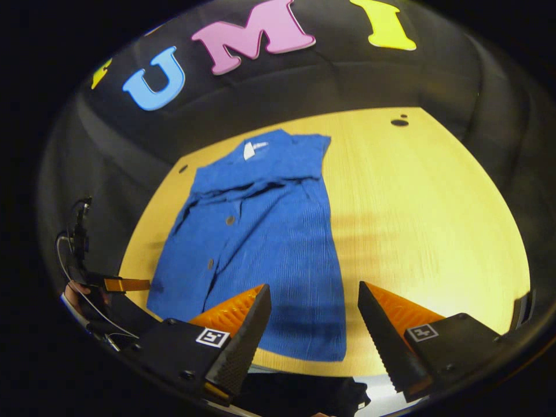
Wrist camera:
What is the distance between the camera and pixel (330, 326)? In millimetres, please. 172 mm
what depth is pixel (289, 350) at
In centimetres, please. 16.4 cm
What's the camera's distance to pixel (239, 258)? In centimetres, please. 28.3 cm
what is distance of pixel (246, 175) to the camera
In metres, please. 0.396 m
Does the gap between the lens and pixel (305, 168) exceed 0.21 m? yes
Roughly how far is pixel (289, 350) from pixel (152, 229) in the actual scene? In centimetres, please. 56.3 cm
